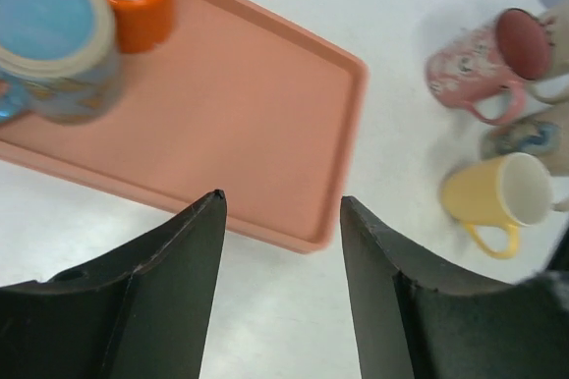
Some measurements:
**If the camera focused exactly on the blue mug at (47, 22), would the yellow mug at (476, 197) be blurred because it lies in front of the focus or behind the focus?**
Behind the focus

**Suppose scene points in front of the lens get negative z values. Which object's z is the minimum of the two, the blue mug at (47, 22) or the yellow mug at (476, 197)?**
The yellow mug

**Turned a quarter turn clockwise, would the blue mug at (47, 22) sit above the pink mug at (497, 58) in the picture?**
Yes

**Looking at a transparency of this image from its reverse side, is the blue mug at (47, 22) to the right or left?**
Right

